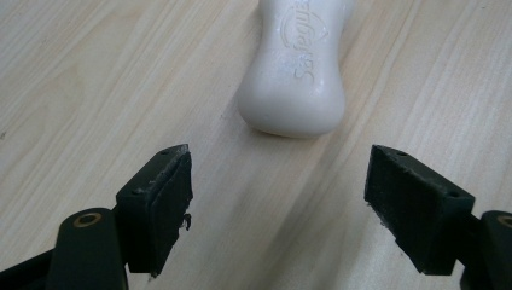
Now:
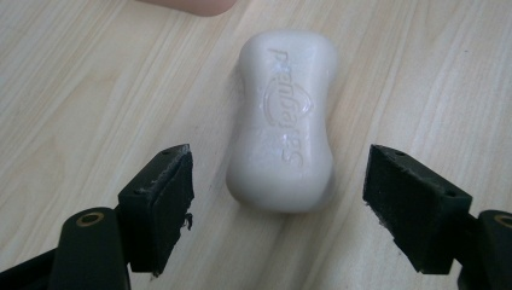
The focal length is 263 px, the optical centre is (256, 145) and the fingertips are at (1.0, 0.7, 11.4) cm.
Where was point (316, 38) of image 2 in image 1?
out of view
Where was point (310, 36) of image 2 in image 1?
out of view
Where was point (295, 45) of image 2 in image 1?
out of view
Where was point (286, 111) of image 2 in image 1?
[301, 36]
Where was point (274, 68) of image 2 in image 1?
out of view
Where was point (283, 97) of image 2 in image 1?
[299, 23]
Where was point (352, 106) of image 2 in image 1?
[364, 52]
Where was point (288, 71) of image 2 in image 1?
[306, 2]
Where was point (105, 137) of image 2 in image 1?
[125, 66]
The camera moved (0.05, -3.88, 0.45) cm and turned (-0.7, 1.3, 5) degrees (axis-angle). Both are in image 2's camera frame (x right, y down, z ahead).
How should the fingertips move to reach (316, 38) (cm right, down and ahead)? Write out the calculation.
In image 1: out of view, so can't triangulate
Estimated depth ≈ 12.8 cm
Right of the camera = (x - centre x) · depth / focal length = (316 - 256) · 12.8 / 263 = 2.9 cm
Down from the camera = (y - centre y) · depth / focal length = (38 - 145) · 12.8 / 263 = -5.2 cm
Offset = (right, down, depth) - fingertips = (2.9, -5.2, 12.8) - (1.0, 0.7, 11.4) = (1.9, -5.9, 1.4) cm
Between the fingers? no
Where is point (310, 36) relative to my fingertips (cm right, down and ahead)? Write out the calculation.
In image 1: out of view, so can't triangulate
Estimated depth ≈ 12.8 cm
Right of the camera = (x - centre x) · depth / focal length = (310 - 256) · 12.8 / 263 = 2.6 cm
Down from the camera = (y - centre y) · depth / focal length = (36 - 145) · 12.8 / 263 = -5.3 cm
Offset = (right, down, depth) - fingertips = (2.6, -5.3, 12.8) - (1.0, 0.7, 11.4) = (1.6, -6.0, 1.4) cm
Between the fingers? no
